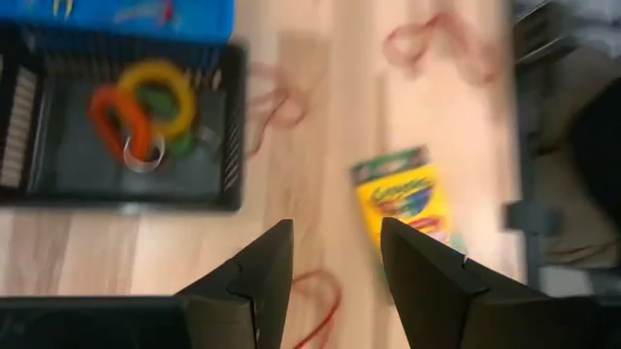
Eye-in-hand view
> Would the fingertips stop short of the blue basket at (204, 20) with the gripper advancing 140 mm? Answer yes or no.
Yes
> Starting from the black basket at (61, 173), which way in the image do you go to reach the blue basket at (204, 20): up or down?
Up
> answer left or right: which way must the blue basket at (204, 20) move to be horizontally centred in the image?
Right
> the move from the orange coil at (109, 96) to the blue basket at (204, 20) in camera left/right, up/down, forward/back?
Right by 44 mm, up by 74 mm, forward by 51 mm
> Looking at this shot, are the fingertips on the left side of the black basket at (61, 173)? Answer yes or no.
No
